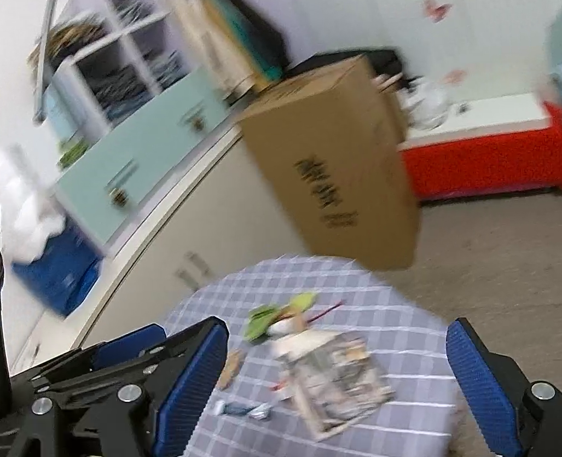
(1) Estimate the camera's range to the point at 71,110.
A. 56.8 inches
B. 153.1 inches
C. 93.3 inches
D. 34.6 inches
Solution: D
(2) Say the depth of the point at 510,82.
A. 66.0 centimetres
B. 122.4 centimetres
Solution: B
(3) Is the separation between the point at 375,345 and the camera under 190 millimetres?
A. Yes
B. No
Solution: B
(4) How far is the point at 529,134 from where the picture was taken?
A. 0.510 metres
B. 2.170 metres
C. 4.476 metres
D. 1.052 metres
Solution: D
